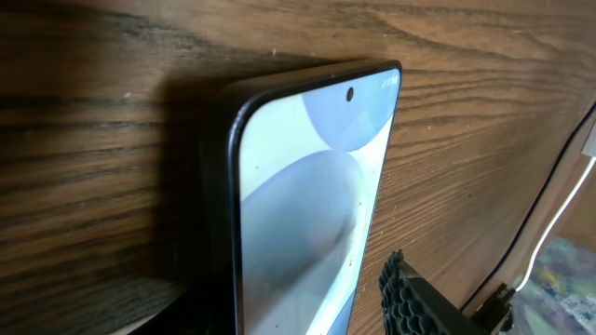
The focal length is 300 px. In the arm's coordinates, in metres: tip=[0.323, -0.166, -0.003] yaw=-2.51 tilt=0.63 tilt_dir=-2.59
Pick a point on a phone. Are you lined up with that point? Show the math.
Phone: pixel (294, 140)
Where the gripper would land if lowered vertically: (295, 275)
Error right in the image ≈ -0.004 m
Error up in the image ≈ 0.049 m
Image right, in the arm's axes = (cos(yaw), sin(yaw)) = (cos(-2.51), sin(-2.51)) = (-0.807, -0.590)
Image up, in the arm's axes = (-sin(yaw), cos(yaw)) = (0.590, -0.807)
Move = error right × image right + error up × image up = -0.004 × (-0.807, -0.590) + 0.049 × (0.590, -0.807) = (0.032, -0.037) m
Target = tip + move = (0.323, -0.166) + (0.032, -0.037) = (0.355, -0.203) m
Length of the move = √(0.032² + (-0.037)²) = 0.049 m
Lined up (within 0.02 m)? 0.049 ≥ 0.02, so no
